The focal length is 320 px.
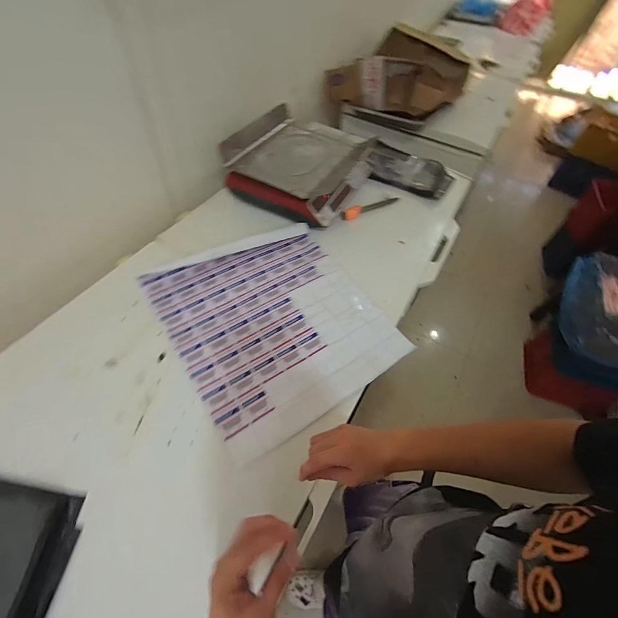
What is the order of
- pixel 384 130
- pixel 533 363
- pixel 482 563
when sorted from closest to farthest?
1. pixel 482 563
2. pixel 384 130
3. pixel 533 363

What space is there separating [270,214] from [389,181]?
41.9cm

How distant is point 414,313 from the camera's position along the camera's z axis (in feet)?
6.353

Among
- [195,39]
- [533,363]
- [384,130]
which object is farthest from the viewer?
[533,363]

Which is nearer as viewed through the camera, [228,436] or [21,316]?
[228,436]

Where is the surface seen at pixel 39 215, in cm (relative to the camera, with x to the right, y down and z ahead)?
(-55.9, -19.3, 67.2)

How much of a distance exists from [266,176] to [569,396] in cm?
182.7

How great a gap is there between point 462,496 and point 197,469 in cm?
43.7

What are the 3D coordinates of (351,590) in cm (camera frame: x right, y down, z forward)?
(5.6, 37.7, 43.4)

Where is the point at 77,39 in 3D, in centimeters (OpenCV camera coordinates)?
(-42.4, -49.3, 59.4)

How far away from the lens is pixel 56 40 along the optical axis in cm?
57.3

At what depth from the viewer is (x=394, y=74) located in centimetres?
124.2

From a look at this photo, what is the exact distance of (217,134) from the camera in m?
0.858

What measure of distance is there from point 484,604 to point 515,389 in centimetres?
162.2

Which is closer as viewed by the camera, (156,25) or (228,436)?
(228,436)

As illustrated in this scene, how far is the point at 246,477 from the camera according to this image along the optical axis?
21.66 inches

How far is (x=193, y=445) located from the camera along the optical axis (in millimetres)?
561

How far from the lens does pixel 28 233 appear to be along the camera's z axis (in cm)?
67.3

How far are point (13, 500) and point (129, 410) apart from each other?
7.36 inches

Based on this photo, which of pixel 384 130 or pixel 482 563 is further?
pixel 384 130

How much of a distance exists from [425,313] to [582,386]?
0.820m

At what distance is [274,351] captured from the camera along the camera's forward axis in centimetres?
68.2

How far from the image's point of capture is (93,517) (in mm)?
492
